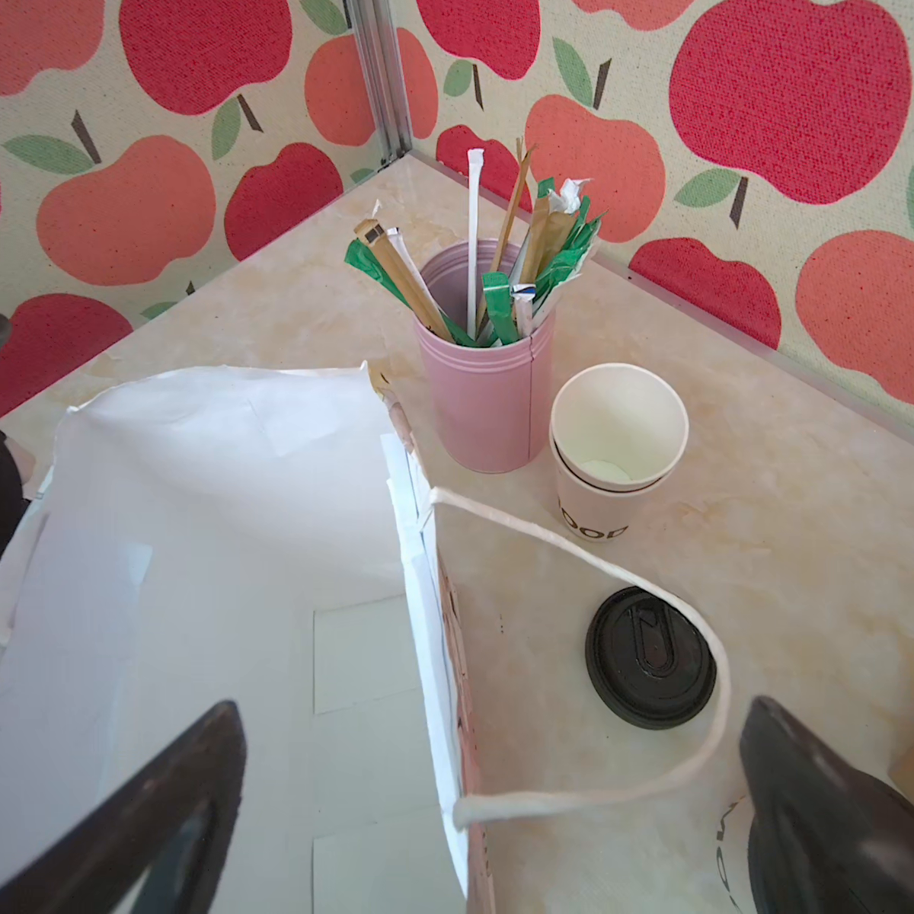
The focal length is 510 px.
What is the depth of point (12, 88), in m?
0.455
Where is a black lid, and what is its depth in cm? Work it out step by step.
Position in the image: (648, 661)
Endpoints: (605, 702), (687, 620)
Apparent size = √((687 - 605)² + (702 - 620)²) = 116 px
True size ≈ 7.8 cm
Depth = focal length × true size / apparent size = 510 × 7.8 / 116 = 34.3 cm
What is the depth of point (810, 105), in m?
0.398
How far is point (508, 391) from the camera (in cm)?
36.9
